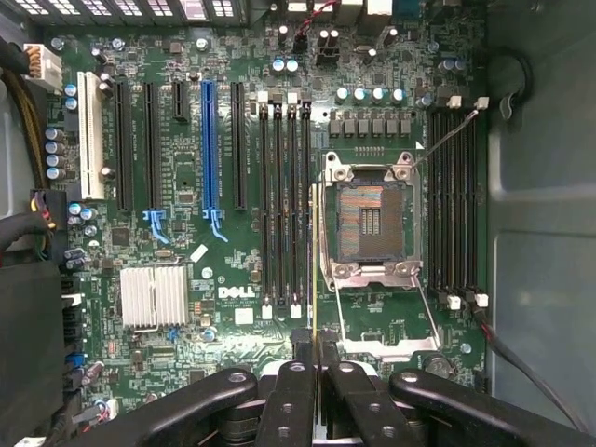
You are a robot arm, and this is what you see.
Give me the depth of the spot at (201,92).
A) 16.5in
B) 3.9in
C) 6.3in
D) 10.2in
D
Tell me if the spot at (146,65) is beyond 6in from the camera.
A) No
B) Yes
B
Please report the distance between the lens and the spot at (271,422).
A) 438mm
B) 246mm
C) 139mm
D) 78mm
D
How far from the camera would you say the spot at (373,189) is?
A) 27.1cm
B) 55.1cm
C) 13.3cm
A
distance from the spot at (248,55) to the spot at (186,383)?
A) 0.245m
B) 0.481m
A
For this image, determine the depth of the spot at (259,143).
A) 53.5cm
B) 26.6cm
B
